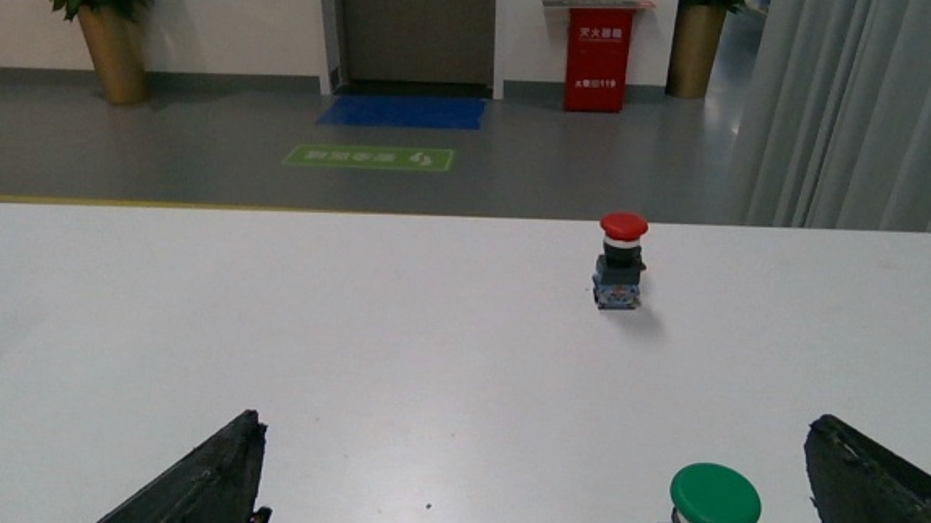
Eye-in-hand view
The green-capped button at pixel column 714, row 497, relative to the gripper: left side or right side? right
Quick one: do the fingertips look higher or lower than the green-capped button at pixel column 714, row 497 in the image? higher
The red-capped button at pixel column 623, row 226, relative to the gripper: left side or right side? right
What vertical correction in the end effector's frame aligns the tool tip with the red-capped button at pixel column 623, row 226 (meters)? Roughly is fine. down: 0.14
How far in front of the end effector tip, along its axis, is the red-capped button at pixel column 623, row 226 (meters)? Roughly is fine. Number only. 0.39
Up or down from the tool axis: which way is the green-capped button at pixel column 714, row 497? down
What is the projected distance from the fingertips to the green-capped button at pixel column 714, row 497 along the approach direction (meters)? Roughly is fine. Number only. 0.11
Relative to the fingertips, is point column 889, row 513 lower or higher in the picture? lower
